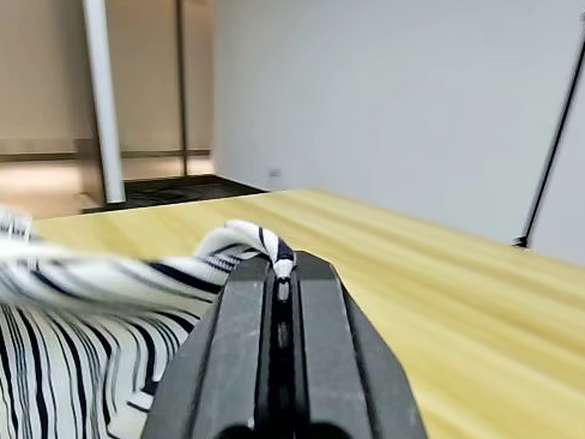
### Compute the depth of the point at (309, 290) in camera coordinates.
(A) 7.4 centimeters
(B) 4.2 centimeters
A

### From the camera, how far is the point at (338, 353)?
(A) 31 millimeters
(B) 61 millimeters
B

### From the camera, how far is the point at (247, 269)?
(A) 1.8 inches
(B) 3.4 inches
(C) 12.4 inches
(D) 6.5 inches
B

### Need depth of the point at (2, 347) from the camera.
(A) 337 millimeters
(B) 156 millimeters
B

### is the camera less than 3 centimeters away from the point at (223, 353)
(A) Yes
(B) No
B

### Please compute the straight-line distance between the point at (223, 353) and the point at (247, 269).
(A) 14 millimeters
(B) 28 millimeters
B

